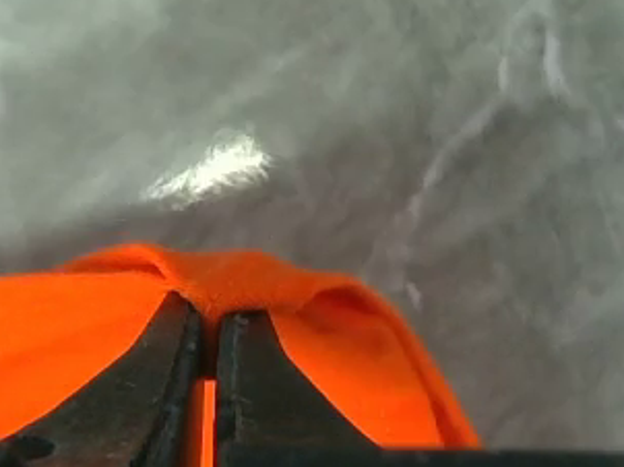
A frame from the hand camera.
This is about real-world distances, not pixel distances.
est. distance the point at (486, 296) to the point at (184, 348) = 20.0 centimetres.
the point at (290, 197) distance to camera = 29.7 centimetres.
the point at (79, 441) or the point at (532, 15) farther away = The point at (532, 15).
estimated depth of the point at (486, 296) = 29.0 centimetres.
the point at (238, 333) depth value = 11.2 centimetres.
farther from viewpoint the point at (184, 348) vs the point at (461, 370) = The point at (461, 370).
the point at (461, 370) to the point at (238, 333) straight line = 19.8 centimetres.
